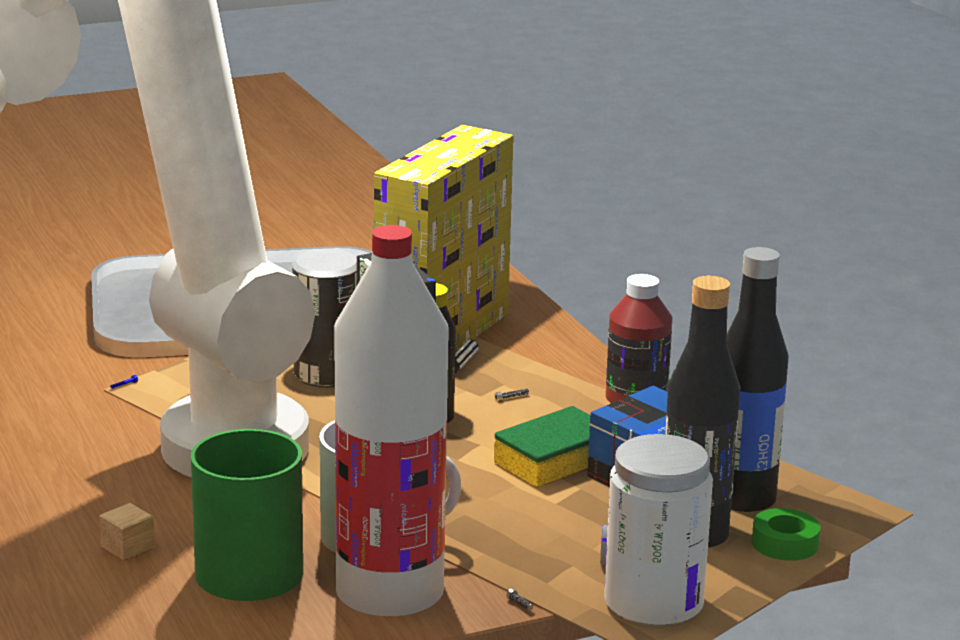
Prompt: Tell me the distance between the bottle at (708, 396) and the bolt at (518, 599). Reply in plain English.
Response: Roughly 0.7 feet.

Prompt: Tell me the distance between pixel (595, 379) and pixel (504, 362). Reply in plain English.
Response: Roughly 0.3 feet.

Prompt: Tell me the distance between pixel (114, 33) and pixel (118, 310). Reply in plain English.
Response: Roughly 13.8 feet.

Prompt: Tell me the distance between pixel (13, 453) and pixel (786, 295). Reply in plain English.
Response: Roughly 9.5 feet.

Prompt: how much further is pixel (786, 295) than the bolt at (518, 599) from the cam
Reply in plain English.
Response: 9.5 feet farther.

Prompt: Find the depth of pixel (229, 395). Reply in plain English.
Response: It's about 6.3 feet away.

